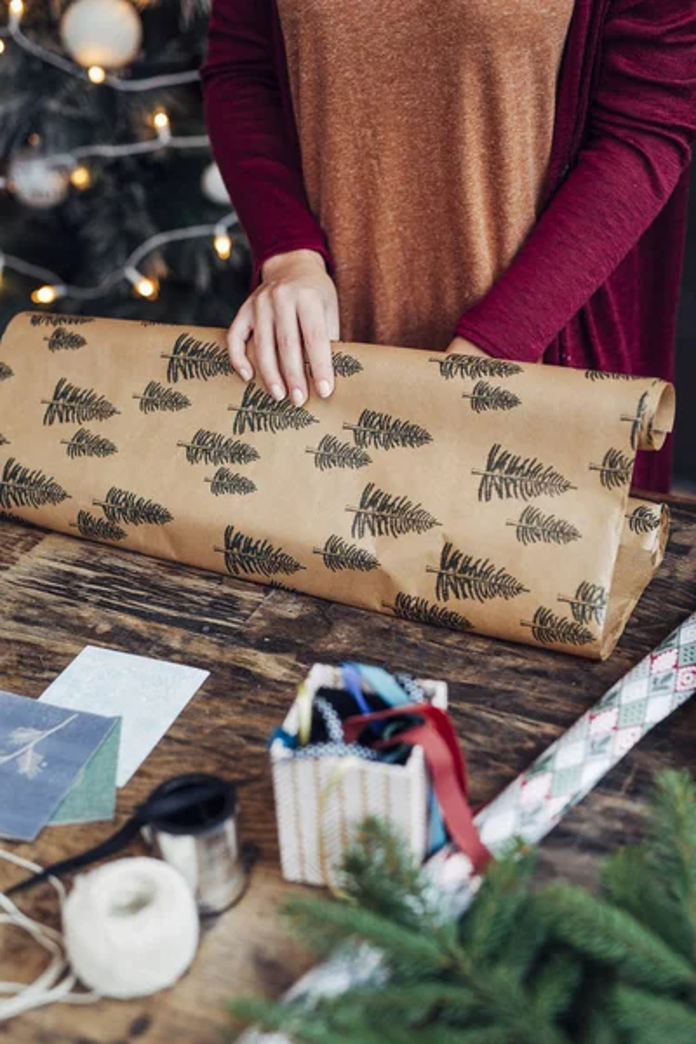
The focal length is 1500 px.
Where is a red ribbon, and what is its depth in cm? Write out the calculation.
Position in the image: (437, 766)
Edge pixels: (394, 707), (491, 858)
Size in the image = √((491 − 394)² + (858 − 707)²) = 179 px
True size ≈ 10.9 cm
Depth = focal length × true size / size in the image = 1500 × 10.9 / 179 = 91.3 cm
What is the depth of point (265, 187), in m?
1.360
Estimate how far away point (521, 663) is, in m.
1.088
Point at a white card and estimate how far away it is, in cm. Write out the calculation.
Position in the image: (127, 696)
Edge pixels: (56, 679), (181, 710)
Size in the image = √((181 − 56)² + (710 − 679)²) = 129 px
True size ≈ 9.3 cm
Depth = focal length × true size / size in the image = 1500 × 9.3 / 129 = 108.1 cm
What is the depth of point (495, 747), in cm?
100.8
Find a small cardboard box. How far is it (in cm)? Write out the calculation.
Position in the image: (343, 794)
Edge pixels: (282, 872), (439, 682)
Size in the image = √((439 − 282)² + (872 − 682)²) = 246 px
True size ≈ 14.8 cm
Depth = focal length × true size / size in the image = 1500 × 14.8 / 246 = 90.2 cm
